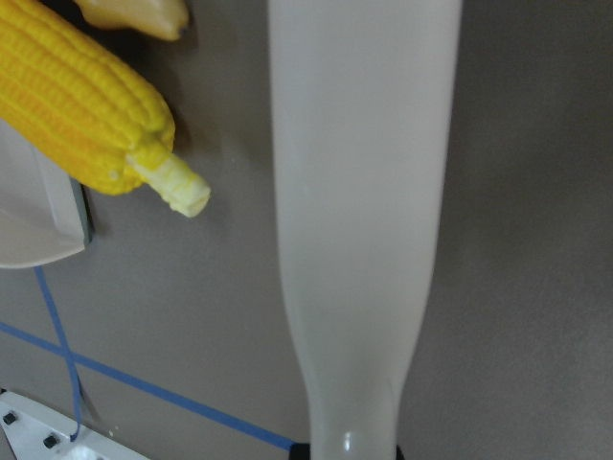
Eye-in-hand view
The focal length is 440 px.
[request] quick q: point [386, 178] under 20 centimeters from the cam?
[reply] Yes.
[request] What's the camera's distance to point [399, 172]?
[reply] About 10.3 centimeters.
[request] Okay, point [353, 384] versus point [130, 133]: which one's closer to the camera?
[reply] Point [353, 384].
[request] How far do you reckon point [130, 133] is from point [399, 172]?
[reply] About 10.9 centimeters.
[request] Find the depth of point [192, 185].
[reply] About 17.8 centimeters.
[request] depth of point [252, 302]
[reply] About 22.1 centimeters.
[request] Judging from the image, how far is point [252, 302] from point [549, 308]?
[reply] About 13.1 centimeters.
